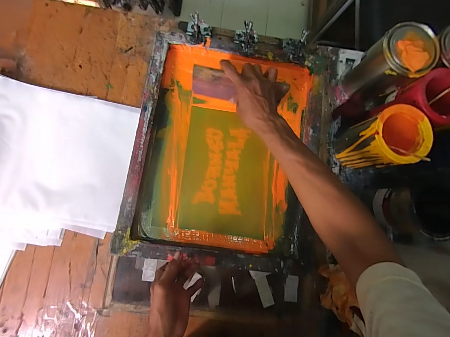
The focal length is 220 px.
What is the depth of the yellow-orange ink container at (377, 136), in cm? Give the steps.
Endpoints: (333, 142), (433, 132)
True size ≈ 21.5 cm
Apparent size = sqrt((433 - 333)^2 + (142 - 132)^2) = 100 px
Distance = focal length * true size / apparent size = 220 * 21.5 / 100 = 47.3 cm
